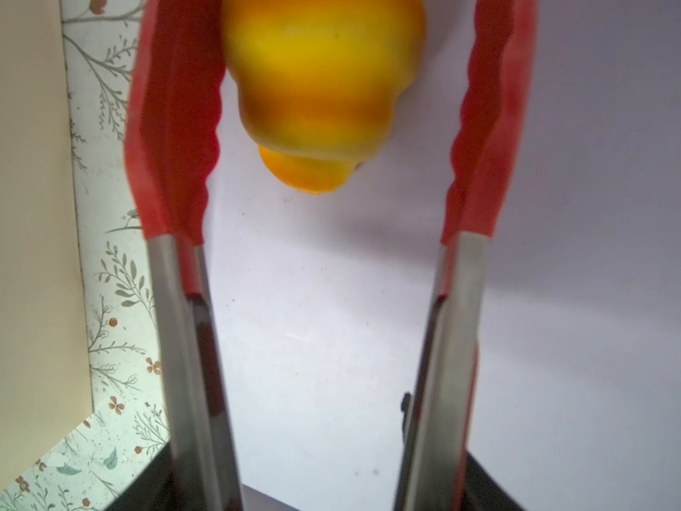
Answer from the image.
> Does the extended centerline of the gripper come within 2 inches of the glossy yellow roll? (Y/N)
N
